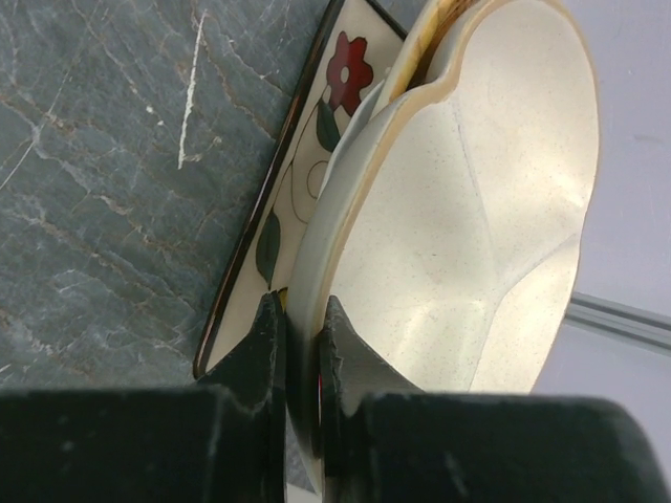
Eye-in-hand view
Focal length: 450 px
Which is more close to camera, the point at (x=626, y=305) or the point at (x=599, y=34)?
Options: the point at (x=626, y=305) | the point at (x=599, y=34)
the point at (x=599, y=34)
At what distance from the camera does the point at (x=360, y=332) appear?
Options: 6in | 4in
6in
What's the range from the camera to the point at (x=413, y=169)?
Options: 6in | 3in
6in
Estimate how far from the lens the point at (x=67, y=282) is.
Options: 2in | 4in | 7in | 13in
7in
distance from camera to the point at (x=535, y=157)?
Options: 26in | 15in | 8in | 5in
8in
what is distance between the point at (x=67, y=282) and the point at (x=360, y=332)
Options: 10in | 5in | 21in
5in
